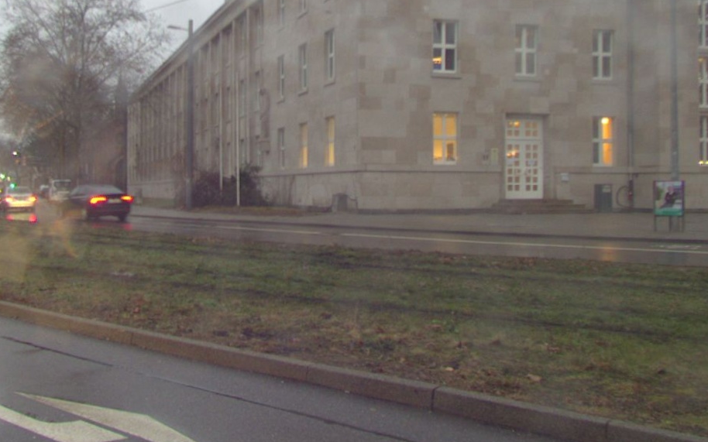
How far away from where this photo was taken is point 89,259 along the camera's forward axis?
47.3 feet

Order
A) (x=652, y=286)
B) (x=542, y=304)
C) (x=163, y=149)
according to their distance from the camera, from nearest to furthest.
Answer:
(x=542, y=304) → (x=652, y=286) → (x=163, y=149)

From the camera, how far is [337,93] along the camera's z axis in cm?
3129

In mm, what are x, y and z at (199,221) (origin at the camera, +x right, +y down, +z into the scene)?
(-5911, 49, 29192)

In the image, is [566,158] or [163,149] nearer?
[566,158]

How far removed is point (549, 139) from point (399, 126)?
6.64 m

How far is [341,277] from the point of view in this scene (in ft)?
38.9

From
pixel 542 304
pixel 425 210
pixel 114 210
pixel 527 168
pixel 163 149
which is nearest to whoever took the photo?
pixel 542 304

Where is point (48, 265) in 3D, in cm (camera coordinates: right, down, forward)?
(-541, 81, 1314)

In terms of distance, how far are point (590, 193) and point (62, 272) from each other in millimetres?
25849

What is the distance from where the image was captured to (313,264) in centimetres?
1338

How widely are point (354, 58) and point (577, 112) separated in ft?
31.9

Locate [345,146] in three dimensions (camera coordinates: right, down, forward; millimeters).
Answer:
(-359, -2823, 30509)

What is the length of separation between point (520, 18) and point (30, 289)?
2645cm

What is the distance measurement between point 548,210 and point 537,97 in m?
4.57

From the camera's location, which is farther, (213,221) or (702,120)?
(702,120)

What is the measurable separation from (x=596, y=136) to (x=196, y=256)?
2335 cm

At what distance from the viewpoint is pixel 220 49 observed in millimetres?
49328

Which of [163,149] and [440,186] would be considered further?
[163,149]

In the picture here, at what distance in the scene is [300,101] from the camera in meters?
35.2

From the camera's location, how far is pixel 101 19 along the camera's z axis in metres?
50.5

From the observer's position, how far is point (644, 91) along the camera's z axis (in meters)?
33.5

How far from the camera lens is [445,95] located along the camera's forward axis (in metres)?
30.8
